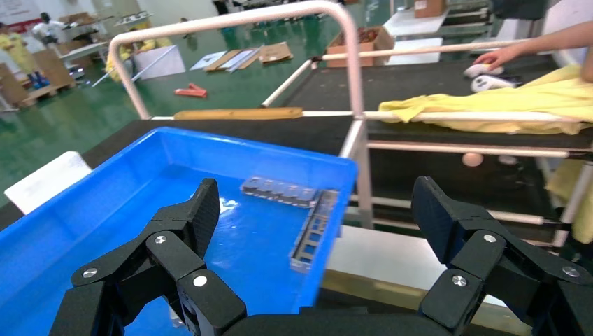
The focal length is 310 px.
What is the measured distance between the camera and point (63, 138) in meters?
3.300

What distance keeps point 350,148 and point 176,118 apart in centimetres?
50.0

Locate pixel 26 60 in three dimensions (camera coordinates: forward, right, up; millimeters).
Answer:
(4342, -3887, 1599)

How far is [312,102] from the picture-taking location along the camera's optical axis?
4.271 ft

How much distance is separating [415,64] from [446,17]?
6.597 feet

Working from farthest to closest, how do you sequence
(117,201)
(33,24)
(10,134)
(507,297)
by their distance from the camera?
(33,24) > (10,134) > (117,201) > (507,297)

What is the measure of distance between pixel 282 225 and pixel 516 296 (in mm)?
333

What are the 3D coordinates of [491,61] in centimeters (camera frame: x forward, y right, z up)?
(117.4, 75.5, 42.7)

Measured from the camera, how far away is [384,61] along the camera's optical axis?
1.565m

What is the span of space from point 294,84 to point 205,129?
879mm

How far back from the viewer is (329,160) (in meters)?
0.423

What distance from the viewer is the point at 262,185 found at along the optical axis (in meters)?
0.462

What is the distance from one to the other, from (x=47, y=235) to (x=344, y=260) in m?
0.497

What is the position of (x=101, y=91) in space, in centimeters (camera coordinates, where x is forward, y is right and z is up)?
(426.5, -277.3, 113.6)

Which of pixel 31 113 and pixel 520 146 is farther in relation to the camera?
pixel 31 113

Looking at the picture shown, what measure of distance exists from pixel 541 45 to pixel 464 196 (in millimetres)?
594

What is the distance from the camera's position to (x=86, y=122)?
358.0 cm

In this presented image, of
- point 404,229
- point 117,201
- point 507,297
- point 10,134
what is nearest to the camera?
point 507,297

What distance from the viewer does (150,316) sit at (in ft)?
1.069

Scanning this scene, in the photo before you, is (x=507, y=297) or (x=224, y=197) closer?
(x=507, y=297)

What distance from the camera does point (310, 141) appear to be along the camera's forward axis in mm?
606

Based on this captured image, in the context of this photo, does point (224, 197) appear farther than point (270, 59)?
No

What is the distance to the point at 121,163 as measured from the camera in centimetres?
46.0
